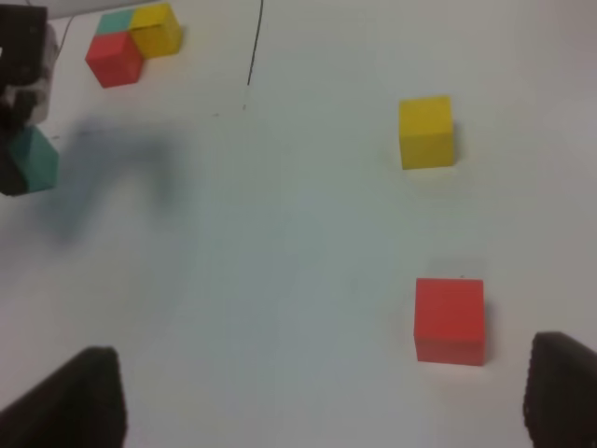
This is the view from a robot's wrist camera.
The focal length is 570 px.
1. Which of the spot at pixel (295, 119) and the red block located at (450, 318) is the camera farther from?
the spot at pixel (295, 119)
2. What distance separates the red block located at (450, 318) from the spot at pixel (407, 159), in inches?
5.7 in
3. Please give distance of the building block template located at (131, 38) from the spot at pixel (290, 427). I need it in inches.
15.8 in
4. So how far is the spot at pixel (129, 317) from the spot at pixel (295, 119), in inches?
8.4 in
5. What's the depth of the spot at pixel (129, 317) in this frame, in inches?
15.4 in
